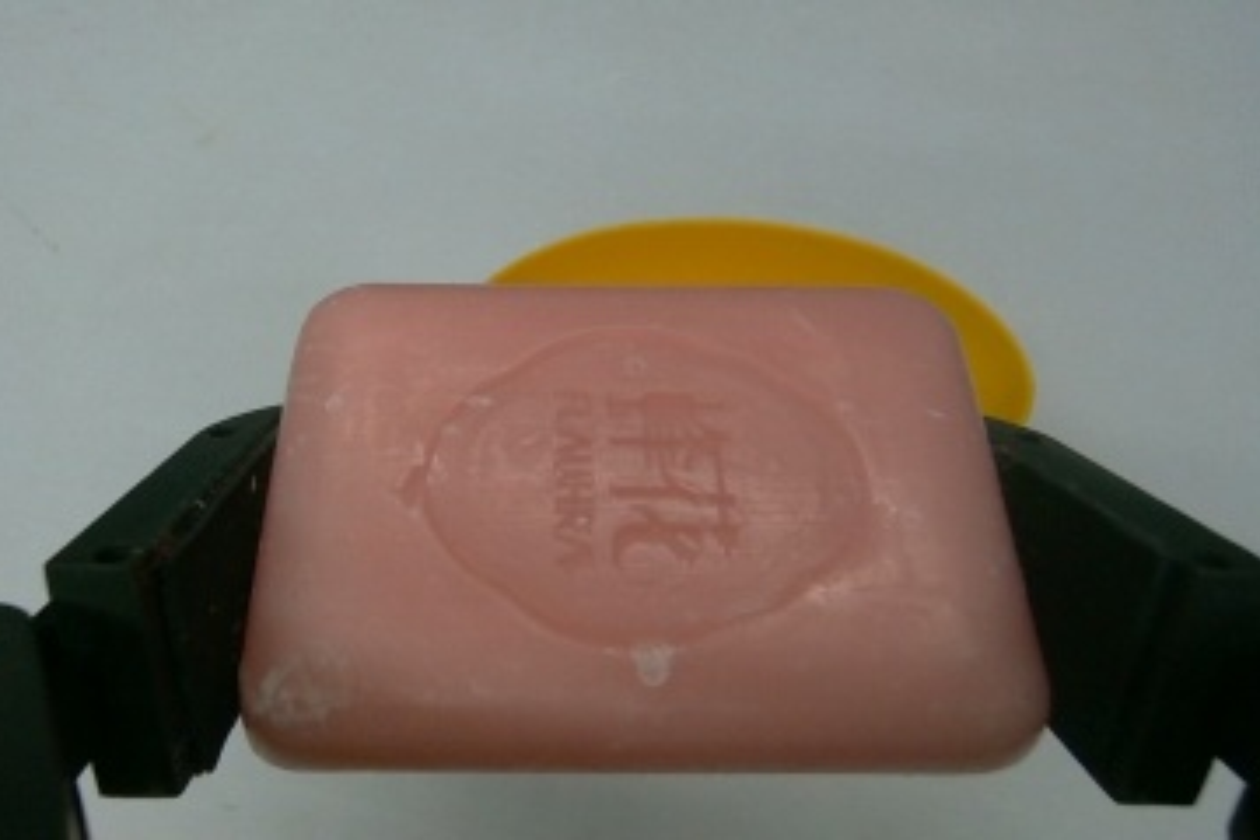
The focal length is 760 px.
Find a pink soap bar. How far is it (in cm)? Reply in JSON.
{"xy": [645, 526], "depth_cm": 7.3}
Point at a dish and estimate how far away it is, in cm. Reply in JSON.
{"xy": [789, 264], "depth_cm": 18.4}
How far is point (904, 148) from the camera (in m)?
0.260
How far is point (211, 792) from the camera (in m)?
0.194
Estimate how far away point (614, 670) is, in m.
0.067
